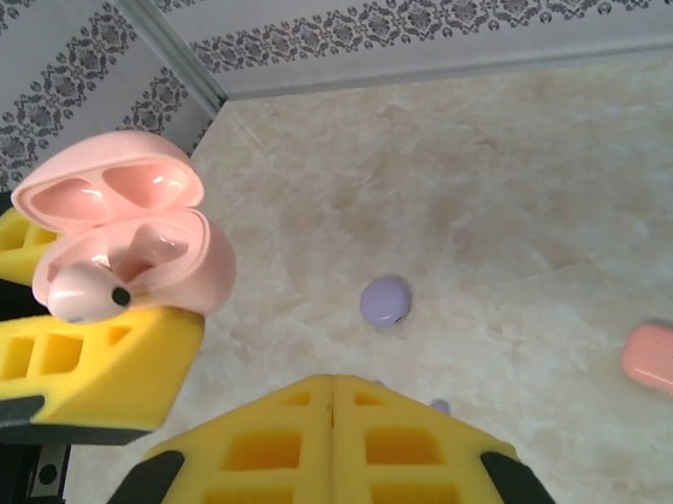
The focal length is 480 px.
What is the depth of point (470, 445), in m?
0.064
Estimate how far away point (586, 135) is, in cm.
47.9
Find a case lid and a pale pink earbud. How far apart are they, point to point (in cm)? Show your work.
Case lid: at (118, 176), depth ~ 11.2 cm
Pale pink earbud: at (86, 294), depth ~ 9.4 cm
Gap in the image plane ~ 2.5 cm
Depth gap = 11.2 - 9.4 = 1.8 cm
Total distance = sqrt(gap in the image plane**2 + depth gap**2) = sqrt(2.5**2 + 1.8**2) = 3.1 cm
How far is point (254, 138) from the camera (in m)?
0.760
